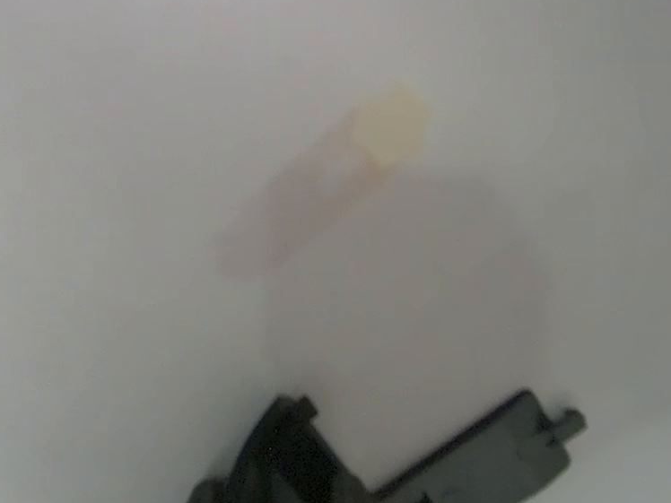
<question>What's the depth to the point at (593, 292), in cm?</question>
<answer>Depth: 10.4 cm.</answer>
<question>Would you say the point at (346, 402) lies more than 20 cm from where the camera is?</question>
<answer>no</answer>
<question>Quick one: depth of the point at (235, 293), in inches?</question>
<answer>3.4 in, roughly.</answer>
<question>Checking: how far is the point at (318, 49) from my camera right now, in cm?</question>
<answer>It's roughly 7.5 cm from the lens.</answer>
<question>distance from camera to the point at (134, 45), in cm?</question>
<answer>Approximately 6.9 cm.</answer>
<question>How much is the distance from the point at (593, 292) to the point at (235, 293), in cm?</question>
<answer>5.8 cm or so.</answer>
